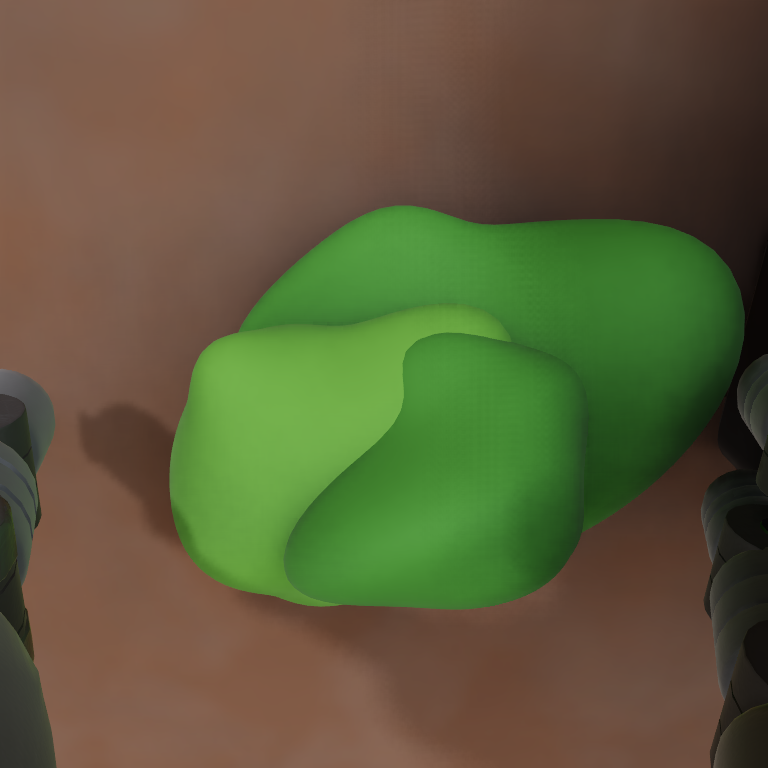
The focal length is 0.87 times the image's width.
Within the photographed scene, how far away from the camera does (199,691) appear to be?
23.2 centimetres

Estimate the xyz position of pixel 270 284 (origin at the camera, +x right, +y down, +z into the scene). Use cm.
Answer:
(-3.1, -2.7, 18.4)

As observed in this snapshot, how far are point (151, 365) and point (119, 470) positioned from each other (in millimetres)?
36

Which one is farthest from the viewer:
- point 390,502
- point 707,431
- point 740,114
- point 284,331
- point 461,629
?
point 461,629

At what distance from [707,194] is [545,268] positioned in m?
0.067

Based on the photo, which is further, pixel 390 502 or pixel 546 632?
pixel 546 632

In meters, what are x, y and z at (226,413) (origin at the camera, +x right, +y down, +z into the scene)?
(-0.031, 0.006, 0.133)

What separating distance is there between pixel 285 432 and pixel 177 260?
76 millimetres

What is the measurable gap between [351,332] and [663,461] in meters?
0.076

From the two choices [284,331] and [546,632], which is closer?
[284,331]

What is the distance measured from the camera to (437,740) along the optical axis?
0.243m

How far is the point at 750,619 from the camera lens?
111mm

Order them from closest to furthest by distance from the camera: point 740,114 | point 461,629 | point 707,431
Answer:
point 740,114 → point 707,431 → point 461,629

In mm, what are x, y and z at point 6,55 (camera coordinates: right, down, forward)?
(-91, -79, 163)

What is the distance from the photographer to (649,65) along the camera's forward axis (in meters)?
0.167

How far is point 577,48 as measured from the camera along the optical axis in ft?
0.543

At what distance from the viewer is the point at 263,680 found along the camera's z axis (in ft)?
0.759

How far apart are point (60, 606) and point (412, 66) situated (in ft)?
0.639

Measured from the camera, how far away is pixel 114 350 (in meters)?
0.189

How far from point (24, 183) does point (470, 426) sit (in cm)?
13.5

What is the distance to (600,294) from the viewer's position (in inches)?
5.40

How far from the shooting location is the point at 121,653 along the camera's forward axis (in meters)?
0.226

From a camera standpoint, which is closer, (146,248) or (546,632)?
(146,248)
